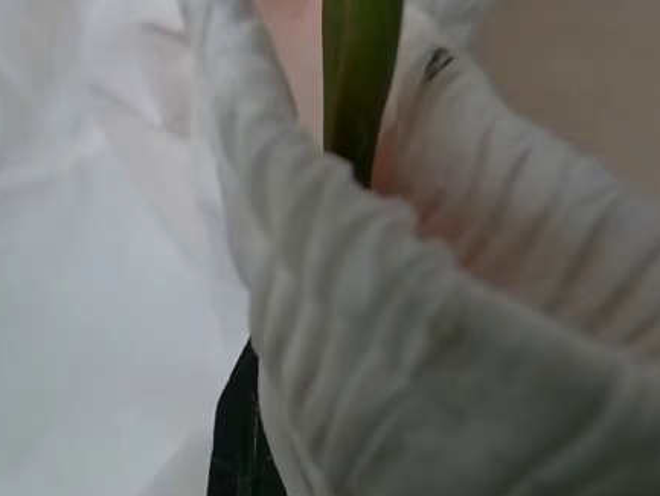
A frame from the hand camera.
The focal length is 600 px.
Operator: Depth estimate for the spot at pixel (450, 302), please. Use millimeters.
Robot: around 90 millimeters
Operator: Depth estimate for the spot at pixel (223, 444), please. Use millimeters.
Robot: around 84 millimeters
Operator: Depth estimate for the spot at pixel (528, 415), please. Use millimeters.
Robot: around 83 millimeters
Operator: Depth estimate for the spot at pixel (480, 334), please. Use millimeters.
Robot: around 89 millimeters
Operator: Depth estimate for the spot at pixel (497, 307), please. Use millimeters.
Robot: around 95 millimeters
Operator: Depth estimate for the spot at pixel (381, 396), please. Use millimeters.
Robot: around 83 millimeters
